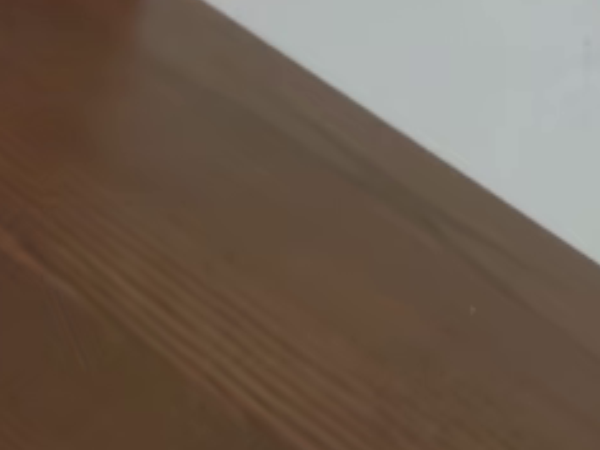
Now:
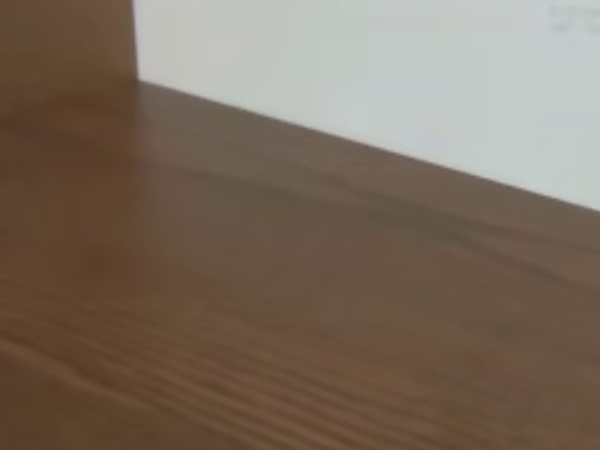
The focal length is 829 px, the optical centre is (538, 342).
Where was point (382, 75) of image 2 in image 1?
[401, 46]
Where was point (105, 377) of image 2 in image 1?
[48, 258]
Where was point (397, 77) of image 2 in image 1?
[416, 54]
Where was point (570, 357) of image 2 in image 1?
[512, 376]
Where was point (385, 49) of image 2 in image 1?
[412, 23]
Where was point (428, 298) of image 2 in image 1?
[390, 278]
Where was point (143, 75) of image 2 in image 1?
out of view
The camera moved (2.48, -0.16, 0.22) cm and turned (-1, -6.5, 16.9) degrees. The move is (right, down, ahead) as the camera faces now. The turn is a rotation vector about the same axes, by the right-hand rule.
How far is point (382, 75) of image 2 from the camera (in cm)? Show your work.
In image 1: (401, 46)
Lens distortion: small
With the camera's turn undone = (401, 46) rotated by (1, 6.5, -16.9) degrees = (414, 74)
Shift in x = 414 - 382 = 32 px
Pixels from centre = 414 - 538 = -124 px
Depth = (focal length · move right - pixels from centre · move ahead) / shift = (829 · 2.48 - (-124) · 0.22) / 32 = (2055.92 - (-27.28)) / 32 = 2083.2 / 32 = 65.1 cm
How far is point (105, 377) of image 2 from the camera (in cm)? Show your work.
In image 1: (48, 258)
Lens distortion: small
With the camera's turn undone = (48, 258) rotated by (1, 6.5, -16.9) degrees = (161, 373)
Shift in x = 161 - 105 = 56 px
Pixels from centre = 161 - 538 = -377 px
Depth = (focal length · move right - pixels from centre · move ahead) / shift = (829 · 2.48 - (-377) · 0.22) / 56 = (2055.92 - (-82.94)) / 56 = 2138.86 / 56 = 38.2 cm
